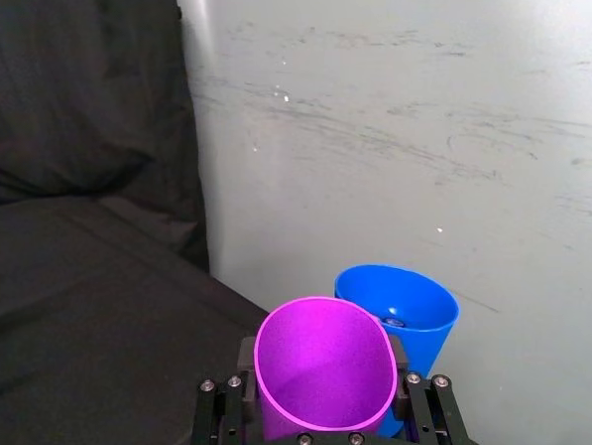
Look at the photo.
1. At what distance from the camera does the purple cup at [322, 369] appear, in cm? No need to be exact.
17 cm
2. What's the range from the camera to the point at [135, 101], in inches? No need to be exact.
26 in
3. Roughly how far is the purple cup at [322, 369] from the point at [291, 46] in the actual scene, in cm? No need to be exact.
60 cm
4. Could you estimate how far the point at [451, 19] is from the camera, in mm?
472 mm
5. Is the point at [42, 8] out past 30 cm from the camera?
yes
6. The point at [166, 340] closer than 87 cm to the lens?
yes
